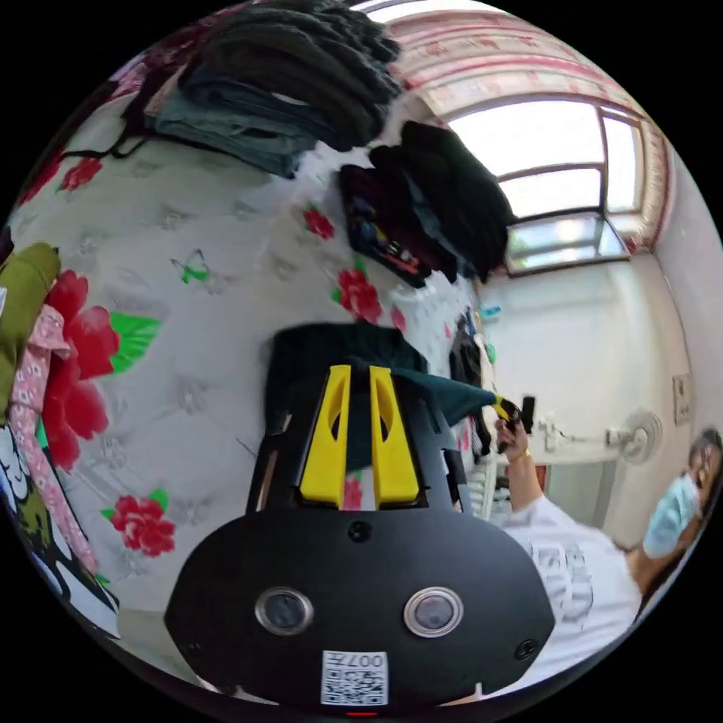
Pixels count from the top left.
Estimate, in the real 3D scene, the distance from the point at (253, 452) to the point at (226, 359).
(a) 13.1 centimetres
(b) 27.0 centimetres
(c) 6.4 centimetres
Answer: a
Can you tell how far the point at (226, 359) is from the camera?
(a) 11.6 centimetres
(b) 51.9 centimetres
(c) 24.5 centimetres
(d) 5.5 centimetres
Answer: c
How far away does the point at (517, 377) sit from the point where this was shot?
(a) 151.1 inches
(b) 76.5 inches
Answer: b
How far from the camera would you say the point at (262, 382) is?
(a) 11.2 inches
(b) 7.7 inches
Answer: a
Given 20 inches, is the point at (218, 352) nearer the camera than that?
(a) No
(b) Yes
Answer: b
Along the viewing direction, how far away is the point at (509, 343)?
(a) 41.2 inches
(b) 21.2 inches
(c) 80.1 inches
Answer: c
